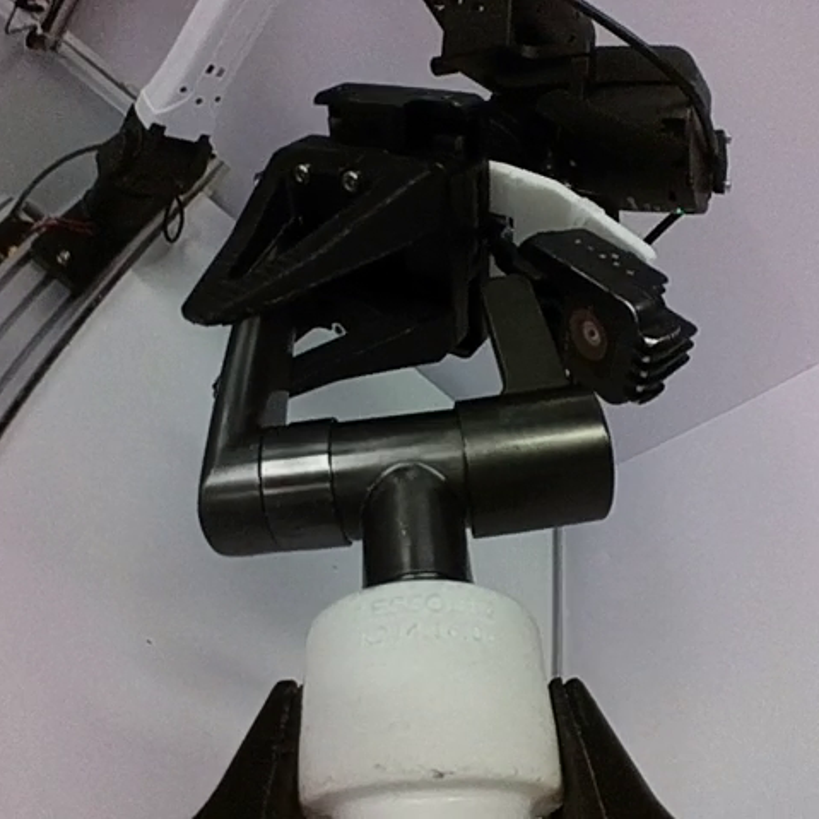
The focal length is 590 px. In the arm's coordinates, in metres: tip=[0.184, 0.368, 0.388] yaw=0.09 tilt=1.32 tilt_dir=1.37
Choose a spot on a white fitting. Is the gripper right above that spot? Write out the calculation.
White fitting: at (428, 724)
Going straight down, the gripper lands at: (39, 741)
Error right in the picture ≈ -0.025 m (measured in the arm's xy plane; from this camera angle, the point appears right of the landing spot)
Error up in the picture ≈ -0.010 m (measured in the arm's xy plane; from this camera angle, the point appears above the landing spot)
Picture right, in the arm's axes = (cos(yaw), sin(yaw)) = (cos(0.09), sin(0.09)) = (0.996, 0.090)
Picture up, in the arm's axes = (-sin(yaw), cos(yaw)) = (-0.090, 0.996)
Move = error right × picture right + error up × picture up = -0.025 × (0.996, 0.090) + (-0.010) × (-0.090, 0.996) = (-0.024, -0.012) m
New position = tip + move = (0.184, 0.368) + (-0.024, -0.012) = (0.160, 0.356) m
Distance to move = √((-0.024)² + (-0.012)²) = 0.027 m
Lined up (within 0.02 m)? 0.027 ≥ 0.02, so no
